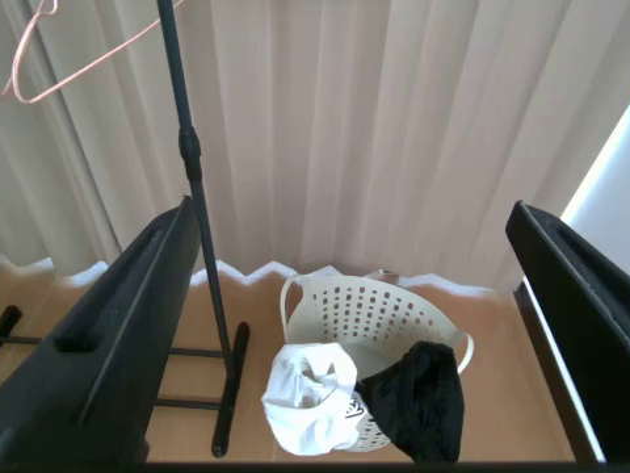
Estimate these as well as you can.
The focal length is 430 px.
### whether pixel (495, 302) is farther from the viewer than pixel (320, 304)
yep

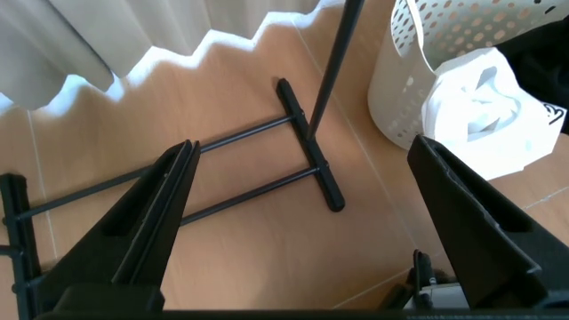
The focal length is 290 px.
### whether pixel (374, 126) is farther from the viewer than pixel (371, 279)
yep

